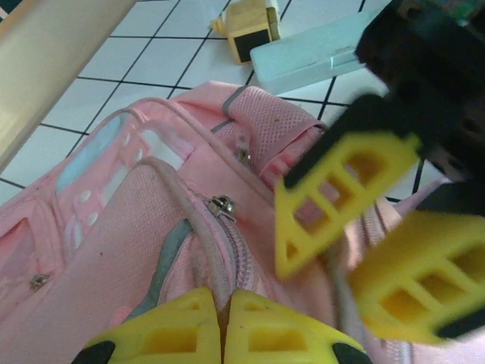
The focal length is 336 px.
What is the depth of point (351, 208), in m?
0.103
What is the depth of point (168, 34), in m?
0.525
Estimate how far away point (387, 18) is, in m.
0.110
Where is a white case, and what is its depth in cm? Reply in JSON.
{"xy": [307, 58], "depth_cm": 36.7}
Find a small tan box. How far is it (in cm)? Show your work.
Location: (253, 27)
Edges: (227, 42), (277, 4)
Size in pixels = sqrt((277 - 227)^2 + (42 - 4)^2) = 63 px
Actual size: about 7.4 cm
Distance from the camera = focal length * actual size / size in pixels = 336 * 7.4 / 63 = 39.5 cm
